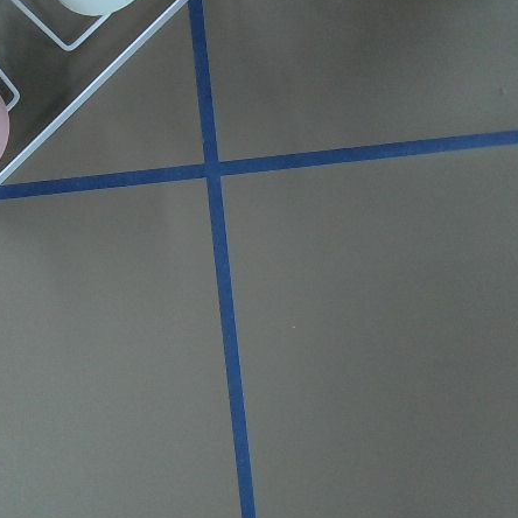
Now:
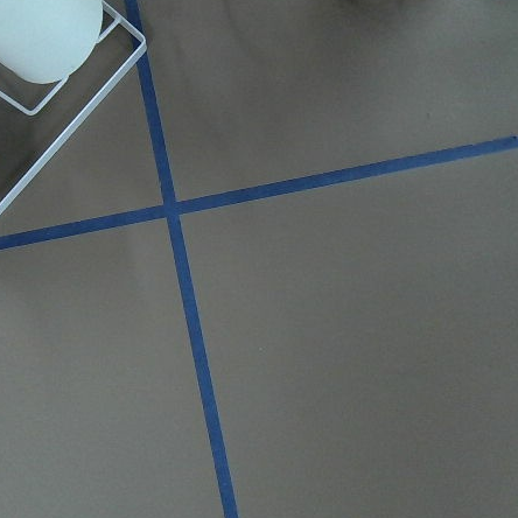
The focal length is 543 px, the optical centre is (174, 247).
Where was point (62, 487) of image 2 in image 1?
[73, 450]
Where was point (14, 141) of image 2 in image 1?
[46, 79]
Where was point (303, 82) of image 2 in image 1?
[370, 41]
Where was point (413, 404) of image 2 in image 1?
[447, 396]
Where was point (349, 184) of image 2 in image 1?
[407, 159]
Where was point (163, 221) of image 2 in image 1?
[203, 181]
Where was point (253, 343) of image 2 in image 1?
[287, 320]
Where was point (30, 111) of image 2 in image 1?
[67, 46]
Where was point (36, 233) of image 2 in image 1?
[64, 183]
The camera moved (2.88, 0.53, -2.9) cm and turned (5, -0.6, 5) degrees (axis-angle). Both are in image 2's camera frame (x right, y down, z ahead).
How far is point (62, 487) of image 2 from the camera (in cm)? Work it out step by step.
Same point in image 1: (73, 450)
Lens distortion: small
With the camera's turn undone = (73, 450) rotated by (-5, 0.6, -5) degrees = (96, 514)
Parallax in x = 96 − 62 = 34 px
Pixels from centre = 96 − 174 = -78 px
Depth = (focal length × move right − pixels from centre × move ahead) / parallax = (543 × 2.88 − (-78) × (-2.9)) / 34 = (1563.84 − 226.2) / 34 = 1337.64 / 34 = 39.3 cm
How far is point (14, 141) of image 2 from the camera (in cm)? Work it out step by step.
Same point in image 1: (46, 79)
Lens distortion: small
With the camera's turn undone = (46, 79) rotated by (-5, 0.6, -5) degrees = (43, 141)
Parallax in x = 43 − 14 = 29 px
Pixels from centre = 43 − 174 = -131 px
Depth = (focal length × move right − pixels from centre × move ahead) / parallax = (543 × 2.88 − (-131) × (-2.9)) / 29 = (1563.84 − 379.9) / 29 = 1183.94 / 29 = 40.8 cm
